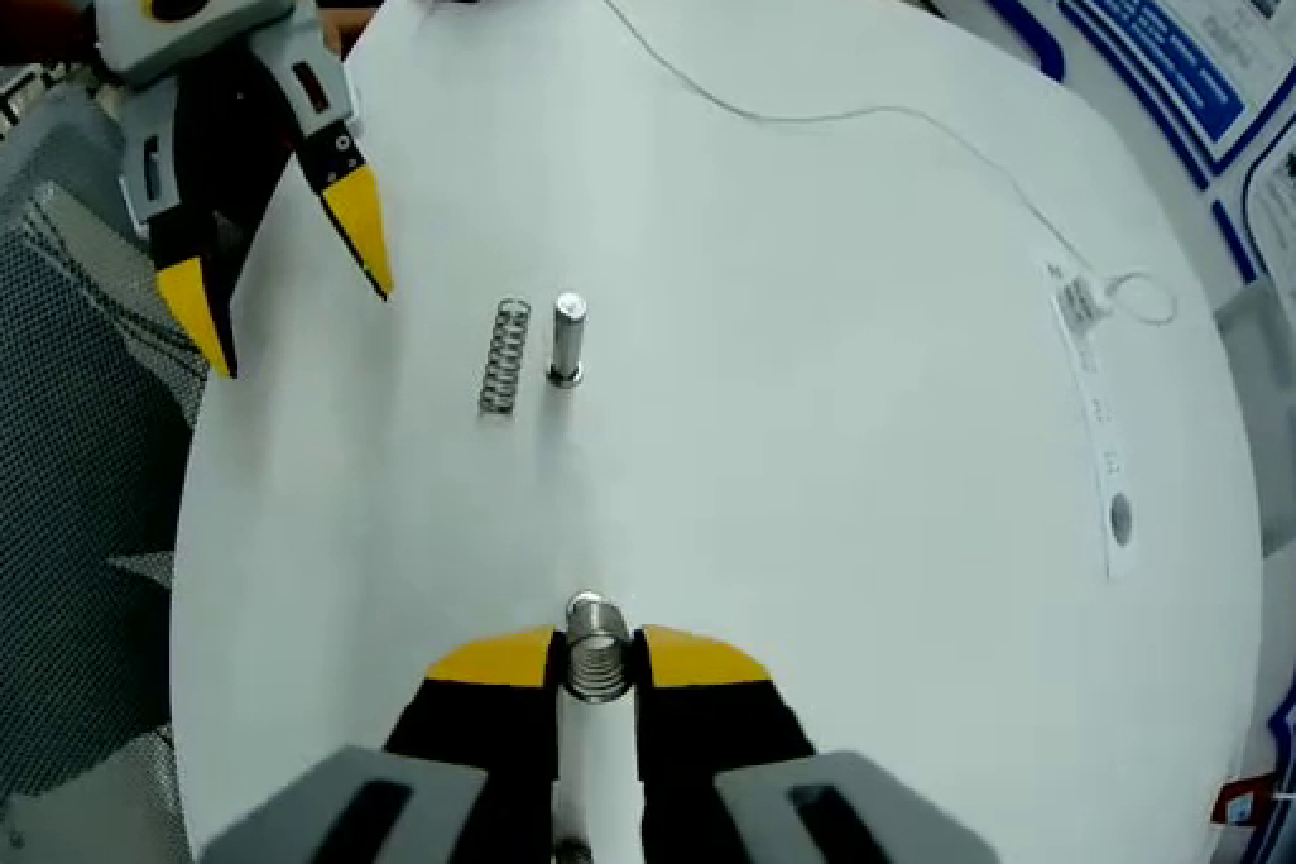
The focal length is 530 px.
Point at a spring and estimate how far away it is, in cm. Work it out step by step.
Pixel: (498, 392)
Endpoints: (494, 413), (516, 299)
Span in pixels = sqrt((516 - 494)^2 + (413 - 299)^2) = 116 px
Physical span ≈ 5.4 cm
Distance from the camera = focal length * physical span / span in pixels = 530 * 5.4 / 116 = 24.7 cm
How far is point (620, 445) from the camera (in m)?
0.232
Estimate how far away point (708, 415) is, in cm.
24.2
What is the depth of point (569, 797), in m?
0.169
